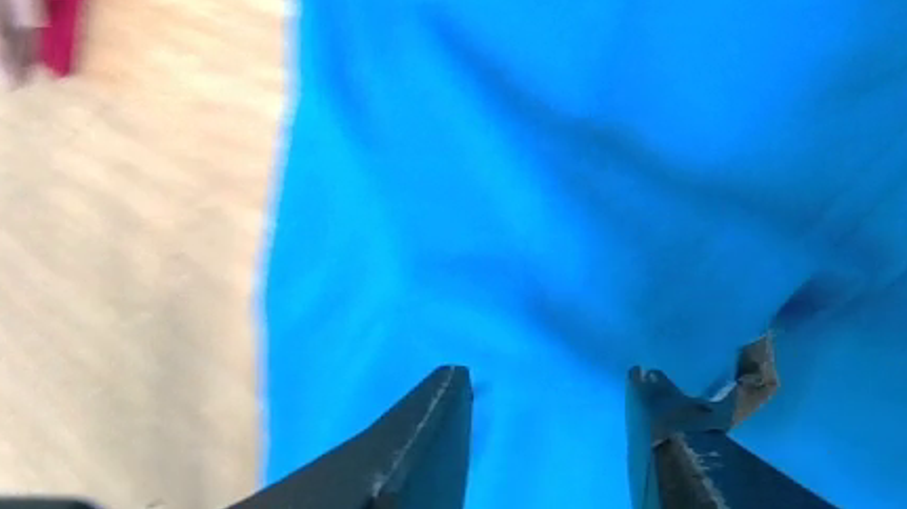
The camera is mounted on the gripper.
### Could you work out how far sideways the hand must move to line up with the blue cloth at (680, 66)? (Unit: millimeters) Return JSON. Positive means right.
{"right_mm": 28}

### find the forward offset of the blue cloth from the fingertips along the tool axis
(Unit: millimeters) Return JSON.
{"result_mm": 67}

